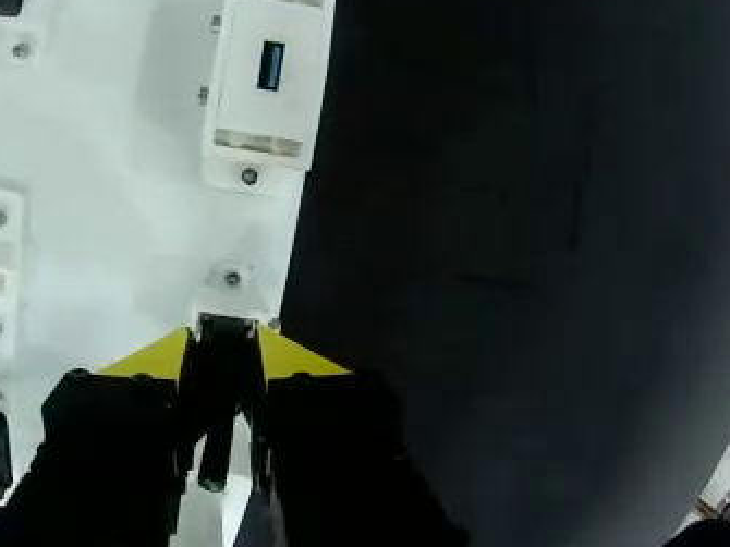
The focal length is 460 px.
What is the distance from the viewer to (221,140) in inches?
4.17

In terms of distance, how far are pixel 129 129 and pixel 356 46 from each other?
0.07m

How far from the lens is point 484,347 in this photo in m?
0.18

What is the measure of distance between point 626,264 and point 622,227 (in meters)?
0.02

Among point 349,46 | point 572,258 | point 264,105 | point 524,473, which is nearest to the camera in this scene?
point 264,105

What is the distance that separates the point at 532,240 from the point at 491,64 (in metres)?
0.07

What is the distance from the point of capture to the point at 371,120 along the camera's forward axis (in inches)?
5.49

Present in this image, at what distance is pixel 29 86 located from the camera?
10.2cm

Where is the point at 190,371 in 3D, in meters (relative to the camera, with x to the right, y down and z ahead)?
(-0.035, 0.022, 0.091)

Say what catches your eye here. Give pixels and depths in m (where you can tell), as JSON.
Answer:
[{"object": "dark Ethernet cable plug", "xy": [216, 389]}, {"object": "small white socket block", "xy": [229, 295], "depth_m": 0.134}]

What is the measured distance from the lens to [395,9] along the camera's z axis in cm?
13.2

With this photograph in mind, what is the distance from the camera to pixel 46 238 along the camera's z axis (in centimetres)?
11.7

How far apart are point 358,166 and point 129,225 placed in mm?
73

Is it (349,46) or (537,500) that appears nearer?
(349,46)

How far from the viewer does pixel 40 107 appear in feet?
0.35

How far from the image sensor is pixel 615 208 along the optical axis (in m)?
0.18

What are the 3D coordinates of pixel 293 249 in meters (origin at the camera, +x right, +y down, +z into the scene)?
(-0.022, -0.008, 0.144)

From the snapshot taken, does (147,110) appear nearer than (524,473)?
Yes
